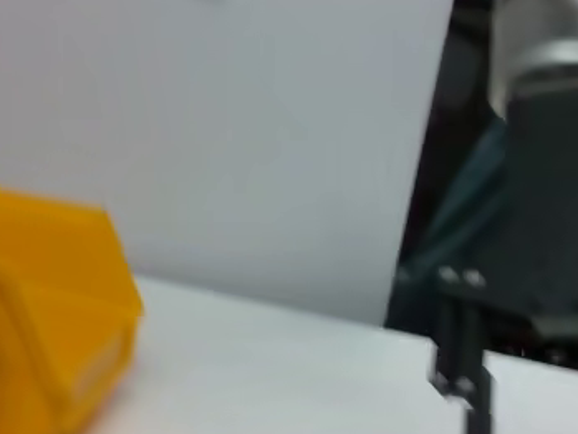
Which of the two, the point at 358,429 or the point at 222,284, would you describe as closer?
the point at 358,429

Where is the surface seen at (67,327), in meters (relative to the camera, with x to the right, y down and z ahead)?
(-0.139, 0.069, 0.621)

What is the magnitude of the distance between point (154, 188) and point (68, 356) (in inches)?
11.77

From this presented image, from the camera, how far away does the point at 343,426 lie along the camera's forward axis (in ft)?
2.144

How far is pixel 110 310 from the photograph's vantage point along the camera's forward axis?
622 millimetres

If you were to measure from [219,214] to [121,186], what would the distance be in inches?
3.59

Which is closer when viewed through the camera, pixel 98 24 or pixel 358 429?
pixel 358 429

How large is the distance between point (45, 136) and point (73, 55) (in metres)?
0.077

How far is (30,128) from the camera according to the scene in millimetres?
880

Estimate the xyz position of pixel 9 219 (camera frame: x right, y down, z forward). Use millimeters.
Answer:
(-175, 1, 620)

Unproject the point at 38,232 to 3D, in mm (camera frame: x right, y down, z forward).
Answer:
(-156, 10, 619)

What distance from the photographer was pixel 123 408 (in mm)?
625

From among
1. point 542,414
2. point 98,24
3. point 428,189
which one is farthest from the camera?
point 428,189

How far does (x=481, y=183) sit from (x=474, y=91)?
0.706 m

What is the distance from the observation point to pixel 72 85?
2.851 feet

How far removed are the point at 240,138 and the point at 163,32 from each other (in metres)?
0.113

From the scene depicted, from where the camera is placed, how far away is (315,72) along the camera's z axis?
2.823 ft

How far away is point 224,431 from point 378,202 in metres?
0.331

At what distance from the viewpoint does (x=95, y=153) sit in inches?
34.84

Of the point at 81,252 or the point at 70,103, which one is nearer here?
the point at 81,252

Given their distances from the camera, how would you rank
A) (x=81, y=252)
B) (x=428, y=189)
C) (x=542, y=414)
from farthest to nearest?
1. (x=428, y=189)
2. (x=542, y=414)
3. (x=81, y=252)

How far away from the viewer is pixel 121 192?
89.4 centimetres

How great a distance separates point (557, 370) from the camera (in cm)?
82.7
